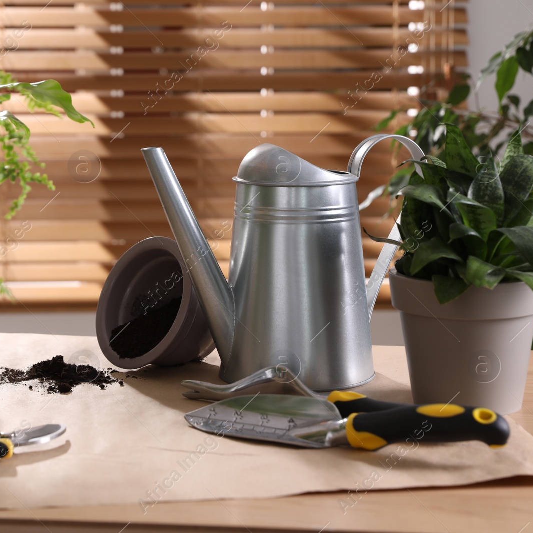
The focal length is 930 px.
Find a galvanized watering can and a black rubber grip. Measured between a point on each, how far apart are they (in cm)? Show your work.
Galvanized watering can: at (285, 266), depth ≈ 90.3 cm
Black rubber grip: at (427, 426), depth ≈ 76.2 cm
Difference across the image ≈ 16.6 cm
Depth difference = 90.3 - 76.2 = 14.1 cm
Total distance = √(difference across the image² + depth difference²) = √(16.6² + 14.1²) = 21.8 cm
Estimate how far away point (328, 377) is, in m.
0.916
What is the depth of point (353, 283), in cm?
92.2
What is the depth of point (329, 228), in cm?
90.7
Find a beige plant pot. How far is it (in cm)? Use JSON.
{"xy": [466, 342], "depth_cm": 84.2}
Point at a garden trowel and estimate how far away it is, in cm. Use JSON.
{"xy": [345, 430], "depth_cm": 79.5}
